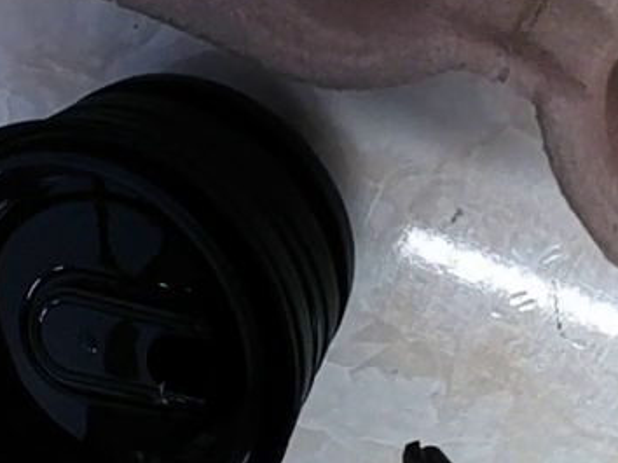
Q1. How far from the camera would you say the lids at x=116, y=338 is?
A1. 0.119 metres

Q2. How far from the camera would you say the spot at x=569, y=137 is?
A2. 0.100 metres

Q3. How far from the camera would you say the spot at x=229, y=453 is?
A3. 0.107 metres

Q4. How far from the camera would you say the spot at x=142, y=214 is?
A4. 0.110 metres

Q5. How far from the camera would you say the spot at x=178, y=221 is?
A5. 0.100 metres

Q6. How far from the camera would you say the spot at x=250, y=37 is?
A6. 0.106 metres

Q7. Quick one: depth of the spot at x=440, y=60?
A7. 0.101 metres

